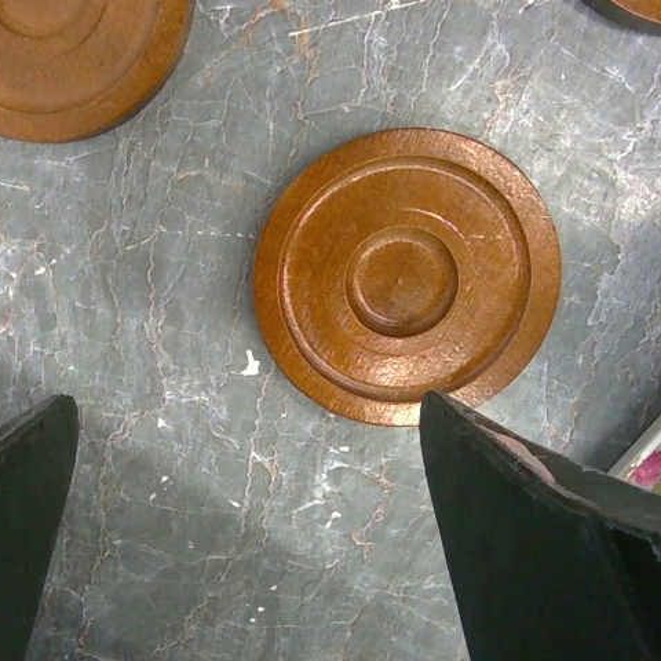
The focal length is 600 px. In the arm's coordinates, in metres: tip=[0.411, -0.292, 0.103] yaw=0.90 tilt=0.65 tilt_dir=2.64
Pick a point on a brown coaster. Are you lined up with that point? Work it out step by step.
Brown coaster: pixel (408, 276)
Where the gripper would land if it went straight down: (272, 333)
Offset right in the picture ≈ 0.049 m
Offset up in the picture ≈ 0.022 m
Picture right, in the arm's axes = (cos(yaw), sin(yaw)) = (cos(0.90), sin(0.90)) = (0.622, 0.783)
Picture up, in the arm's axes = (-sin(yaw), cos(yaw)) = (-0.783, 0.622)
Move = offset right * picture right + offset up * picture up = 0.049 * (0.622, 0.783) + 0.022 * (-0.783, 0.622) = (0.013, 0.052) m
New position = tip + move = (0.411, -0.292) + (0.013, 0.052) = (0.424, -0.240) m
Distance to move = sqrt(0.013^2 + 0.052^2) = 0.054 m
Lined up (within 0.02 m)? 0.054 >= 0.02, so no
